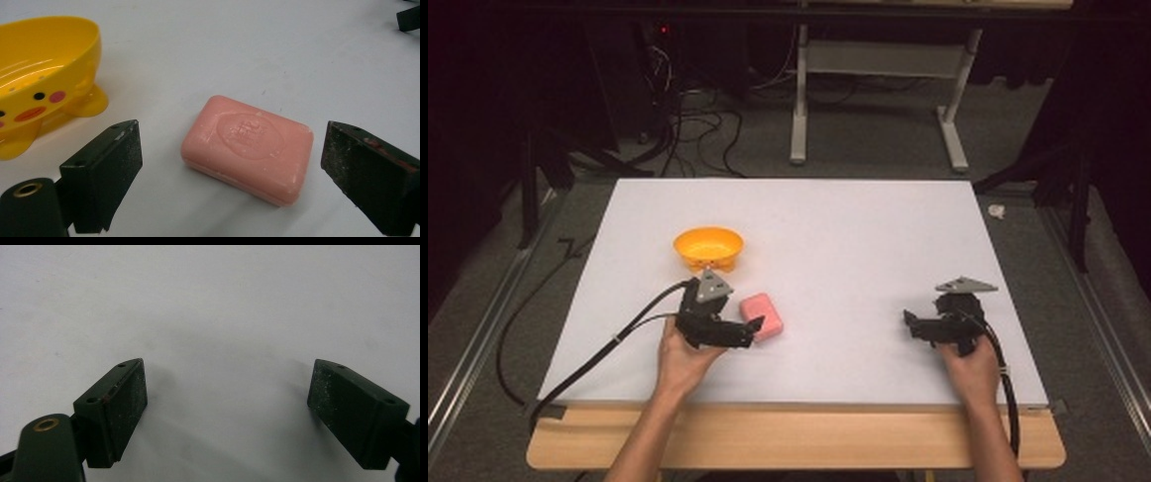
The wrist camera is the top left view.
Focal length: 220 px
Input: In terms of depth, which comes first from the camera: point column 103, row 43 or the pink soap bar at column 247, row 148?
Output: The pink soap bar at column 247, row 148.
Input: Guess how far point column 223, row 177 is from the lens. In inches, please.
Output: 5.3 inches.
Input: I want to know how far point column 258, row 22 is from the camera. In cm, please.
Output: 25.6 centimeters.
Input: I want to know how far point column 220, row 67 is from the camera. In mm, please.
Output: 210 millimeters.
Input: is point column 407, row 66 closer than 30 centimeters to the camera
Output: Yep.
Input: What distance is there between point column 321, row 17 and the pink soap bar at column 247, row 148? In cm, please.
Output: 22.7 centimeters.
